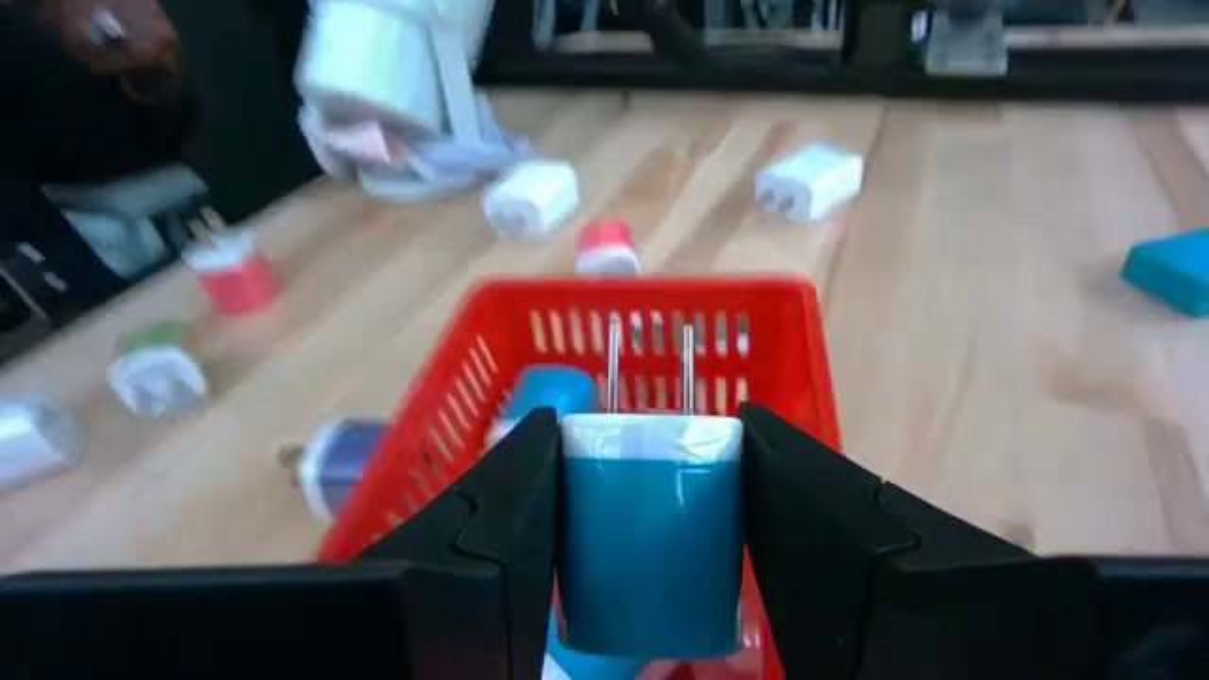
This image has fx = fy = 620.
Is the white plug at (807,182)'s center x pixel coordinate less than the teal charger block at (1164,271)'s?
A) no
B) yes
B) yes
In standard image pixel coordinates, would the check x(the teal charger block at (1164,271)) > x(the white plug) pass?
A) no
B) yes
B) yes
